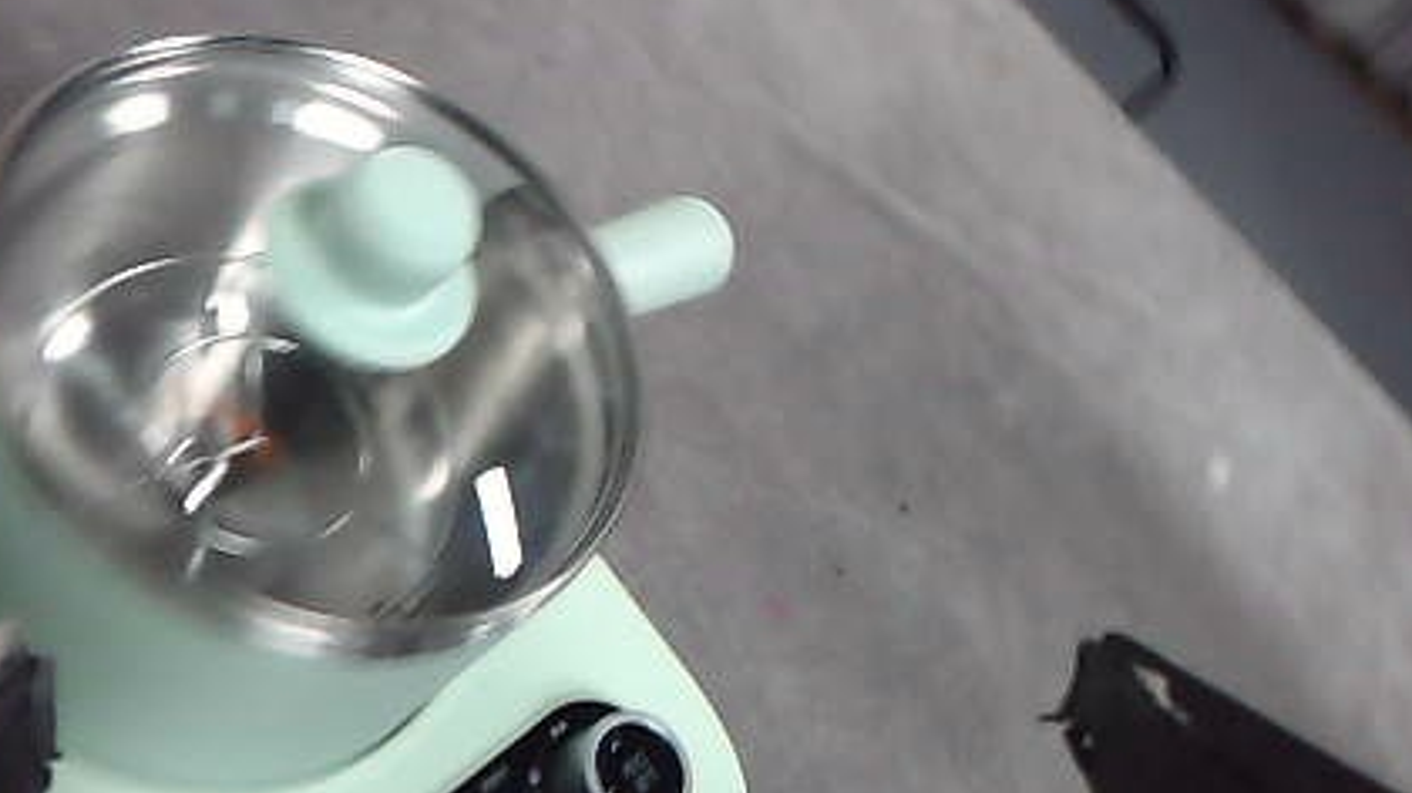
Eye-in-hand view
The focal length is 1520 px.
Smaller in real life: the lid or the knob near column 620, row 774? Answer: knob
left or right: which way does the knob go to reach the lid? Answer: left
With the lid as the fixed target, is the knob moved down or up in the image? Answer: up
